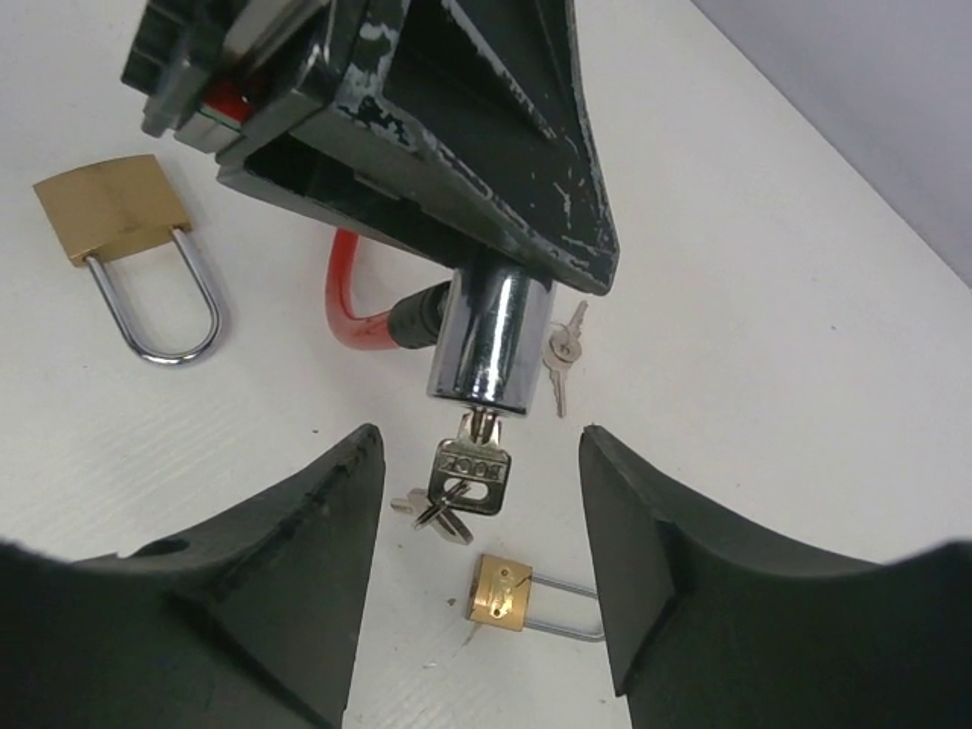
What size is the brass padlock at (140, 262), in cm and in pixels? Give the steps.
True size: about 10.9 cm
Edges: (92, 166), (189, 360)
Size in pixels = sqrt((189 - 92)^2 + (360 - 166)^2) = 217 px
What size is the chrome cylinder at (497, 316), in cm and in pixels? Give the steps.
True size: about 3.3 cm
Edges: (477, 406), (510, 261)
Size in pixels = sqrt((510 - 477)^2 + (406 - 261)^2) = 149 px
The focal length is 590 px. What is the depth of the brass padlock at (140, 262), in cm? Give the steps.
Distance = focal length * true size / size in pixels = 590 * 10.9 / 217 = 29.6 cm
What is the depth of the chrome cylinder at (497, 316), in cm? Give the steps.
Distance = focal length * true size / size in pixels = 590 * 3.3 / 149 = 13.1 cm
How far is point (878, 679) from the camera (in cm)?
4.3
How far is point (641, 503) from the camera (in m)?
0.094
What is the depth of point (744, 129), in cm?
46.3
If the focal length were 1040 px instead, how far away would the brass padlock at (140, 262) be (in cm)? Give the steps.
Distance = focal length * true size / size in pixels = 1040 * 10.9 / 217 = 52.2 cm
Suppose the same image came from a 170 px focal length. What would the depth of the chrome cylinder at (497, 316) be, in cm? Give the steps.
Distance = focal length * true size / size in pixels = 170 * 3.3 / 149 = 3.8 cm
